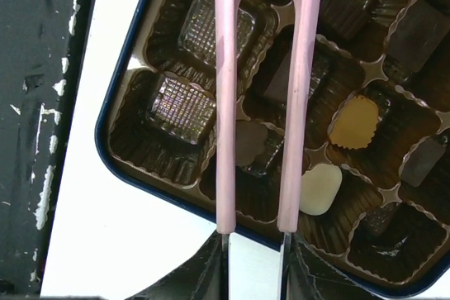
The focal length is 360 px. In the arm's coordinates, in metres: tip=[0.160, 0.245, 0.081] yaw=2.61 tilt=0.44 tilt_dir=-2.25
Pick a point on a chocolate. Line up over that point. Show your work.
Chocolate: at (418, 35)
Going straight down, the gripper lands at: (252, 197)
Offset right in the image ≈ 0.082 m
Offset up in the image ≈ 0.074 m
Image right, in the arm's axes = (cos(yaw), sin(yaw)) = (cos(2.61), sin(2.61)) = (-0.862, 0.507)
Image up, in the arm's axes = (-sin(yaw), cos(yaw)) = (-0.507, -0.862)
Move = offset right * image right + offset up * image up = 0.082 * (-0.862, 0.507) + 0.074 * (-0.507, -0.862) = (-0.108, -0.022) m
Goal = tip + move = (0.160, 0.245) + (-0.108, -0.022) = (0.052, 0.223) m
Length of the move = sqrt((-0.108)^2 + (-0.022)^2) = 0.110 m
Already lined up (within 0.02 m)? 0.110 >= 0.02, so no
